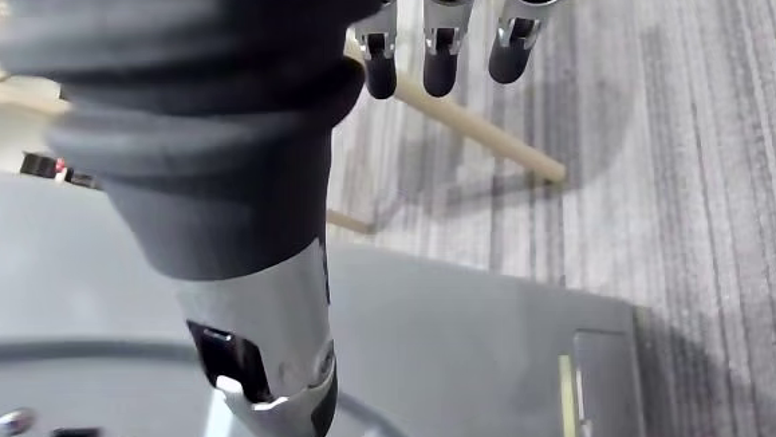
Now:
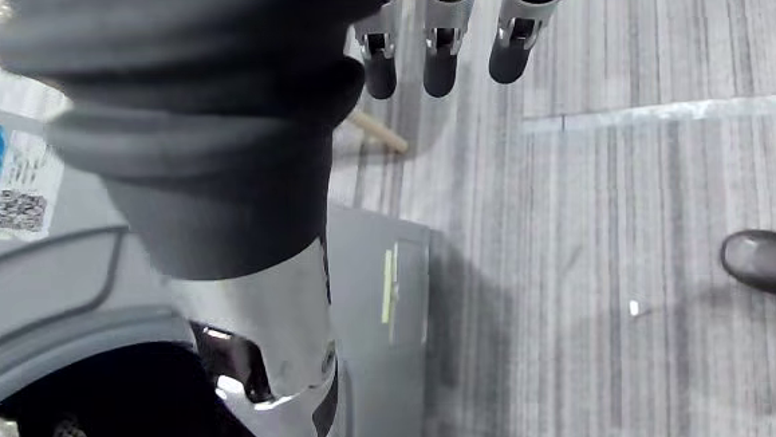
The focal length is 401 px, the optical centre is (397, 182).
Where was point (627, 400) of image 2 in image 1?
out of view
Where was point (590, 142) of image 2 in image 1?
out of view
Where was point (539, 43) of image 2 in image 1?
out of view
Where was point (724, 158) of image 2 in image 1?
out of view
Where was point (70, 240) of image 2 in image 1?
out of view
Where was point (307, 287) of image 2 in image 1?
on the gripper
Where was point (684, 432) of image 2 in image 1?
out of view
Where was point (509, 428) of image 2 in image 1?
out of view
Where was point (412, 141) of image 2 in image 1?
[571, 163]
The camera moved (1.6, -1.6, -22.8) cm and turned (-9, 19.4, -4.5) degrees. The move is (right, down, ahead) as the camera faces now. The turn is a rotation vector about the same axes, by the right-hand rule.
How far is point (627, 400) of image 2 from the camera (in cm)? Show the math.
Match in image 1: out of view, so can't triangulate
Depth ≈ 50.7 cm
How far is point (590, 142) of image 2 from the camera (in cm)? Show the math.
Match in image 1: out of view, so can't triangulate
Depth ≈ 59.7 cm
